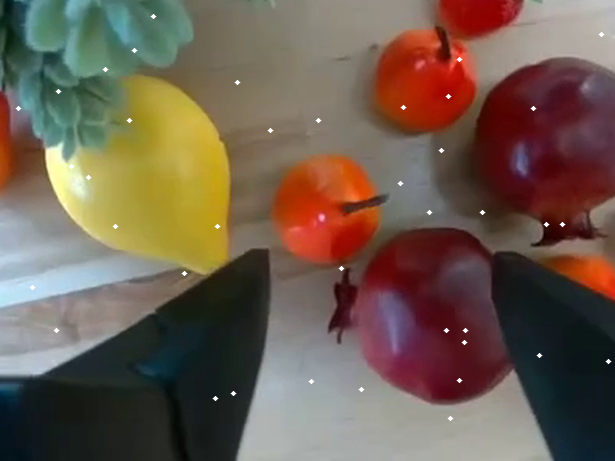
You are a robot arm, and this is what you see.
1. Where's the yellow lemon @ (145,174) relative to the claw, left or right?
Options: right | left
left
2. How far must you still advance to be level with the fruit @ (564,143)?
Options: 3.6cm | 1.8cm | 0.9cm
3.6cm
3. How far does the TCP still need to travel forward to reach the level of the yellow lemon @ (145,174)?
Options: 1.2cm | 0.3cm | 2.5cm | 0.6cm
2.5cm
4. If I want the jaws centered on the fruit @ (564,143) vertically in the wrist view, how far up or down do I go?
Up: 2.0cm.
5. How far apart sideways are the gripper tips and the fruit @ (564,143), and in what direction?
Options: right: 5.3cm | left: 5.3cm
right: 5.3cm
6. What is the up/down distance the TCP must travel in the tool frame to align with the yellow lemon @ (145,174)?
Up: 1.4cm.
